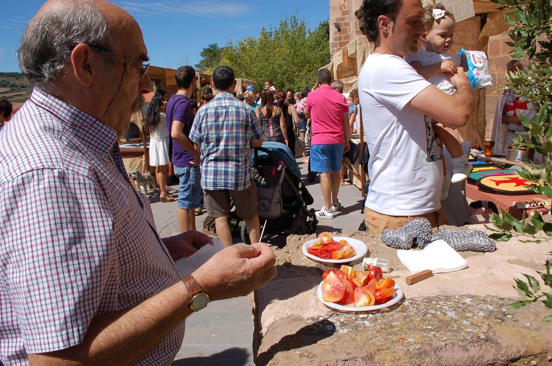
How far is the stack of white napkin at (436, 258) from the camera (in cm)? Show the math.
Edge pixels: (401, 263), (458, 253)
Real size ≈ 30.8 cm
Size in the image = sqrt((458 - 401)^2 + (263 - 253)^2) = 58 px
Focal length ≈ 390 px
Distance = focal length * real size / size in the image = 390 * 30.8 / 58 = 207.1 cm
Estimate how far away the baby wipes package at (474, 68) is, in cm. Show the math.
Edge pixels: (463, 48), (480, 88)
Real size ≈ 32.3 cm
Size in the image = sqrt((480 - 463)^2 + (88 - 48)^2) = 43 px
Distance = focal length * real size / size in the image = 390 * 32.3 / 43 = 293.0 cm
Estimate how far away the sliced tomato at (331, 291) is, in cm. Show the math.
Edge pixels: (321, 292), (344, 292)
Real size ≈ 10.4 cm
Size in the image = 344 - 321 = 23 px
Distance = focal length * real size / size in the image = 390 * 10.4 / 23 = 176.3 cm
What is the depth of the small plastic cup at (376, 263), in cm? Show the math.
Edge pixels: (361, 263), (390, 268)
Real size ≈ 15.4 cm
Size in the image = sqrt((390 - 361)^2 + (268 - 263)^2) = 29 px
Distance = focal length * real size / size in the image = 390 * 15.4 / 29 = 207.1 cm
